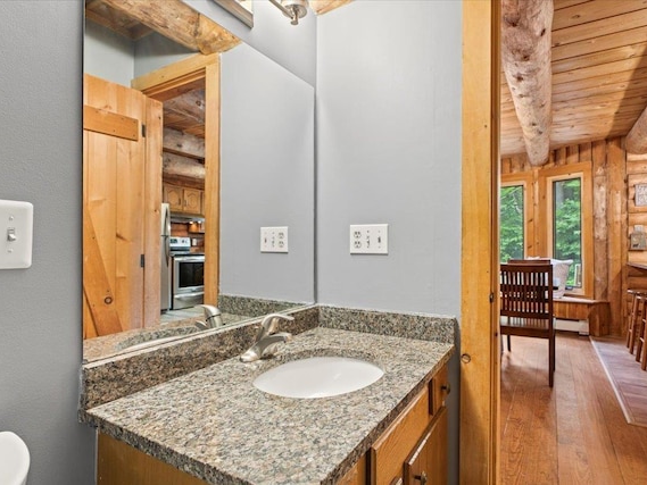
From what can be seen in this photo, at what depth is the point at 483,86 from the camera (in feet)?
4.18

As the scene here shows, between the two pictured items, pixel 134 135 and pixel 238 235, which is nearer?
pixel 134 135

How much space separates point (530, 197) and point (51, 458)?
597 centimetres

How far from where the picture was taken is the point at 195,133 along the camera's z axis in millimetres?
1224

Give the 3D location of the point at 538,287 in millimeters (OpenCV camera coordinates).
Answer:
(1760, 372, 3247)

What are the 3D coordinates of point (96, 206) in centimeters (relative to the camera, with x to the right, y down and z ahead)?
(-51, -8, 89)

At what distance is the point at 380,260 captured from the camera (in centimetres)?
147

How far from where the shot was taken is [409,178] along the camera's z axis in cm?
140

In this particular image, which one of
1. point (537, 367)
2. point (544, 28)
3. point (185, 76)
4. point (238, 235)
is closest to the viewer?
point (185, 76)

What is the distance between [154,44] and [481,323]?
1.26 m

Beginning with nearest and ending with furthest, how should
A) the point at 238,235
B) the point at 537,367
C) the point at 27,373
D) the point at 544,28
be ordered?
the point at 27,373 → the point at 238,235 → the point at 544,28 → the point at 537,367

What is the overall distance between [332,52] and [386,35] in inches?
9.3

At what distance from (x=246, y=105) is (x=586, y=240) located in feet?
16.9

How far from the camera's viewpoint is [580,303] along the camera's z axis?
4.90 metres

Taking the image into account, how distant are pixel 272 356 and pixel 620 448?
7.18 ft

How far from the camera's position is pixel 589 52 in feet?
8.93

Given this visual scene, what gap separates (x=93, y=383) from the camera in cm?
81

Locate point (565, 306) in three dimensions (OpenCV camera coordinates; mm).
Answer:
(3064, 805, 5016)

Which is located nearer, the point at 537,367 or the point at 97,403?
the point at 97,403

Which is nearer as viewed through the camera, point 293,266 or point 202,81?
point 202,81

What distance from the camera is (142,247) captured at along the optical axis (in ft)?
3.40

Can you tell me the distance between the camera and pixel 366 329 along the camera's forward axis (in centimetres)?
147

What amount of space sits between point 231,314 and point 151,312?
0.30 m
